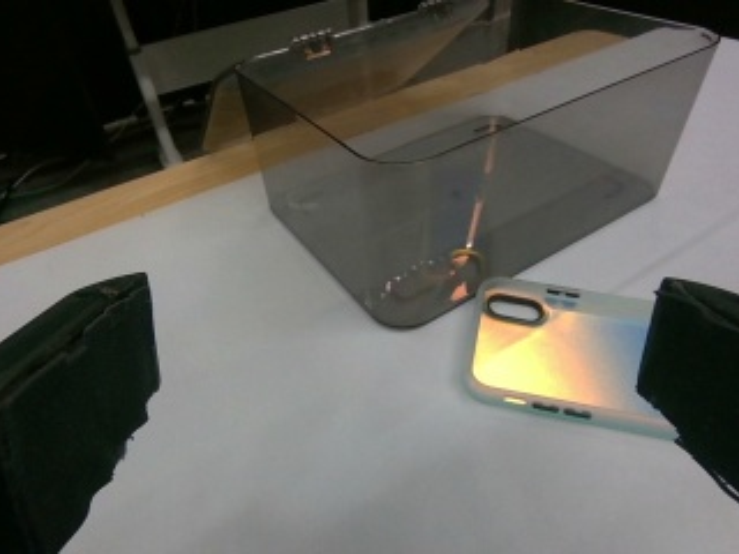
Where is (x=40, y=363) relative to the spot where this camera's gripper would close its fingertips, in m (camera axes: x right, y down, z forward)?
(-0.046, 0.003, -0.053)

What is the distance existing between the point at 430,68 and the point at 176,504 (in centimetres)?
34.0

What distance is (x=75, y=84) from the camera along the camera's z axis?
55.85 inches

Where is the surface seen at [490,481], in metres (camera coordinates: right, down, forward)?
(0.048, 0.081, 0.201)

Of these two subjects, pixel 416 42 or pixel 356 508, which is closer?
pixel 356 508

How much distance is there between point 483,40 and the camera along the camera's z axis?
0.399 meters

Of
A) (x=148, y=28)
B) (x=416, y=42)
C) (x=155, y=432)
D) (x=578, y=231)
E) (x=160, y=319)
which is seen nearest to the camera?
(x=155, y=432)

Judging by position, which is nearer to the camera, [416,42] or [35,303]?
[35,303]

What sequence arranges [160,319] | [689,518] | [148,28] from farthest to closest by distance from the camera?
[148,28] → [160,319] → [689,518]

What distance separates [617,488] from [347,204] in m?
0.161

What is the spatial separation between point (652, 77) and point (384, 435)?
0.217 meters

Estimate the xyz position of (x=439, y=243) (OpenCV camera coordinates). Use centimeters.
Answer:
(3.2, -1.5, 23.4)

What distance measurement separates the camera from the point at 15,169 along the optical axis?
1.720 m

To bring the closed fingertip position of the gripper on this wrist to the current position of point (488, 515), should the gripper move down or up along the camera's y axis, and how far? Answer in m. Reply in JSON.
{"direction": "down", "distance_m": 0.083}

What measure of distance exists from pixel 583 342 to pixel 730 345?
0.594ft

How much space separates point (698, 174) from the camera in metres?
0.355

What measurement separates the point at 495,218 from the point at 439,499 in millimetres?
130

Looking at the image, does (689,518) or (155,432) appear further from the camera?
(155,432)

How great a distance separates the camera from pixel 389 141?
40.8 cm

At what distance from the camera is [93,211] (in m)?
0.403

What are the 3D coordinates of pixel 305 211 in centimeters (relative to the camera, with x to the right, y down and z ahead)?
(-3.6, -3.8, 28.6)

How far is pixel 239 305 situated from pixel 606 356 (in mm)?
193

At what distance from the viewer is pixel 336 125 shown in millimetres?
372

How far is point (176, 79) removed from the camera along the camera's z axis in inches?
62.91

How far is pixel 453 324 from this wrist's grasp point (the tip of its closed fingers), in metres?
0.156

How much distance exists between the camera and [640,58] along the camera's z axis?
319mm

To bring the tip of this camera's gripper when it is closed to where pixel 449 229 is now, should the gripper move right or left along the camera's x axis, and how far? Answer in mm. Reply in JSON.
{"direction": "right", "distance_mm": 31}
